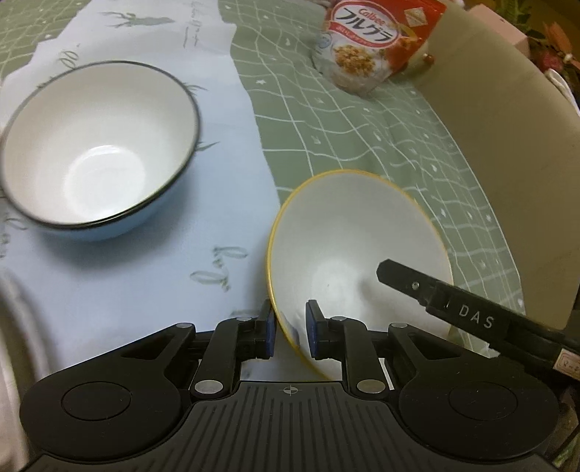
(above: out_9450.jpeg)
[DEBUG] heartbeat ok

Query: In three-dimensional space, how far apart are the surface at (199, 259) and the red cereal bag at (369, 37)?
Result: about 472 millimetres
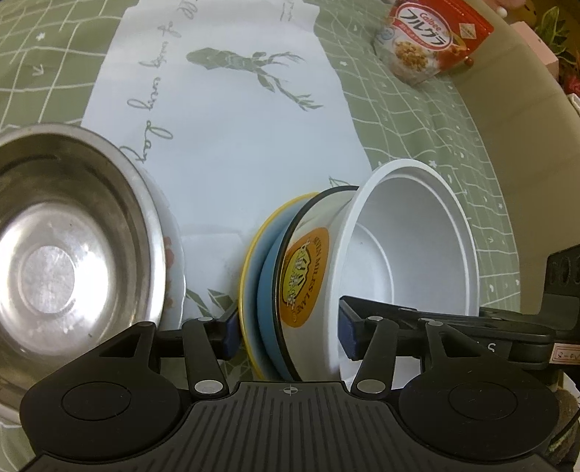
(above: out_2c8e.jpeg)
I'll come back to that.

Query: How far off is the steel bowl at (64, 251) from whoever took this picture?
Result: about 144 millimetres
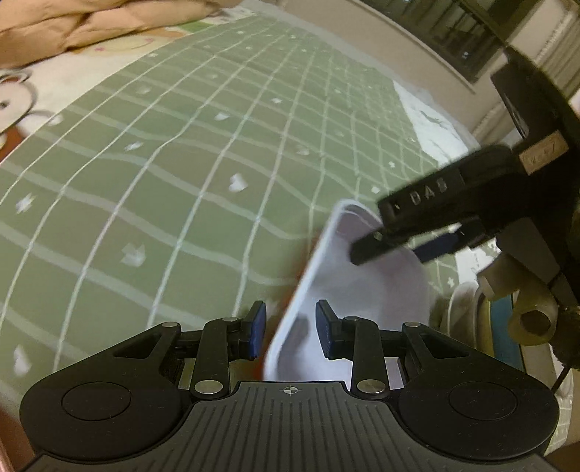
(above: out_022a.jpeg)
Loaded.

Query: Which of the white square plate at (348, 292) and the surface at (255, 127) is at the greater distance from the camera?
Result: the surface at (255, 127)
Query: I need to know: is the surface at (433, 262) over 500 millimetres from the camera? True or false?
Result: false
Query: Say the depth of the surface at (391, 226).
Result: about 151 millimetres
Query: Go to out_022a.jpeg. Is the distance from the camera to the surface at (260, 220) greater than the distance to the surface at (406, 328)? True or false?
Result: true
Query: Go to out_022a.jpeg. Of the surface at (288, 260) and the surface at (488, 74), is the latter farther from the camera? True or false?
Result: true
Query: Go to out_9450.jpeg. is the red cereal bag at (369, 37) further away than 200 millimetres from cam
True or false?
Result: true
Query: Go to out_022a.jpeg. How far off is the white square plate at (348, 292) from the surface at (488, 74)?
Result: about 2464 millimetres
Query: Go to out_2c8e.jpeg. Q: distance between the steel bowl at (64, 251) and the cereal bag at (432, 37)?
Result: about 680 millimetres
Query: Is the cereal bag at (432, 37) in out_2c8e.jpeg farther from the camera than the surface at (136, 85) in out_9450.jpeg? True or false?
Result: true
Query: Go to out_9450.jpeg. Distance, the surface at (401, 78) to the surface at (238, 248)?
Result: about 741 millimetres
